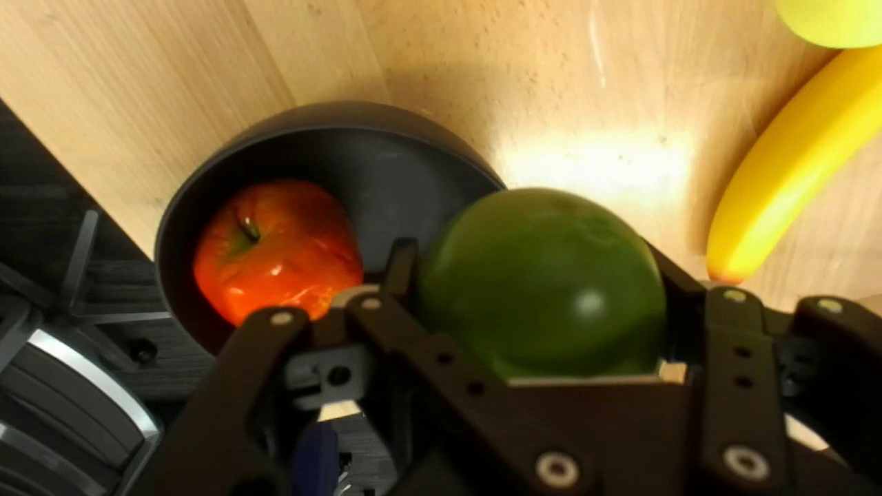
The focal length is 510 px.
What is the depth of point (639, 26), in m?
0.229
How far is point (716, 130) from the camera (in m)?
0.267
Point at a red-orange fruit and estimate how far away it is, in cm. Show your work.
Location: (279, 251)
Edge pixels: (192, 260), (356, 243)
Apparent size = √((356 − 192)² + (260 − 243)²) = 165 px
True size ≈ 7.3 cm
Depth = focal length × true size ÷ apparent size = 510 × 7.3 ÷ 165 = 22.6 cm
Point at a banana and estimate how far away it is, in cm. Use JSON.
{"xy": [785, 176], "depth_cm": 25.1}
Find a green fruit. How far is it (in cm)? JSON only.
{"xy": [545, 295], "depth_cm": 12.0}
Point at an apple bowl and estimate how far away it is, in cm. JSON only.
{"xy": [358, 115], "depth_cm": 19.0}
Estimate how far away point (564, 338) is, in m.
0.119
